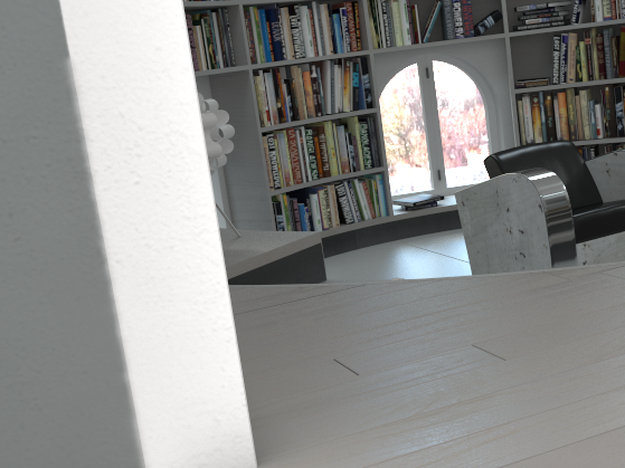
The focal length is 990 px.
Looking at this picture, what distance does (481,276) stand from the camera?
8.12 feet

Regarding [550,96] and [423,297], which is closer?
[423,297]

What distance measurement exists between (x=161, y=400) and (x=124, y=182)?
1.04 ft

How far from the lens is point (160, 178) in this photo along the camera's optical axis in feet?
4.61

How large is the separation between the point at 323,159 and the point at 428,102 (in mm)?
1095

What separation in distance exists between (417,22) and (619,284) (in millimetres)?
4603

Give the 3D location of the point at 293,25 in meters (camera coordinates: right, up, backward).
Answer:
(-0.12, 1.31, -6.26)

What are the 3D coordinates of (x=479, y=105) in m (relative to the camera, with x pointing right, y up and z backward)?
(5.71, 4.42, -33.64)

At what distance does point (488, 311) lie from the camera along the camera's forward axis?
2.16 m

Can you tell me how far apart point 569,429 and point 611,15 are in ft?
17.8

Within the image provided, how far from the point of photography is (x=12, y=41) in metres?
1.32

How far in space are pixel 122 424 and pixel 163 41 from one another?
0.54 metres

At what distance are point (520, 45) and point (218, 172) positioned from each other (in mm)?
2308

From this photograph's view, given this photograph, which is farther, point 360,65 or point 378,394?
point 360,65

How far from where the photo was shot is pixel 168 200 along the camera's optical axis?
1413 mm

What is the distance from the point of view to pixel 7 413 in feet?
4.51

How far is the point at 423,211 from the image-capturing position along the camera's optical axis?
6714 millimetres

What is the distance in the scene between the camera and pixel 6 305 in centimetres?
136

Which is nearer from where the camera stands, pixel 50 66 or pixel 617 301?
pixel 50 66

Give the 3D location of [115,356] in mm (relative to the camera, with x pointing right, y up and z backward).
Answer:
(-272, -171, -1414)

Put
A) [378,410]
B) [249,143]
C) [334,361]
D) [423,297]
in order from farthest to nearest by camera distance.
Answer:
[249,143], [423,297], [334,361], [378,410]

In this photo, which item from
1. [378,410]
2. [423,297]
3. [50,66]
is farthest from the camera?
[423,297]

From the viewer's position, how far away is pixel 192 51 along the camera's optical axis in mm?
5655
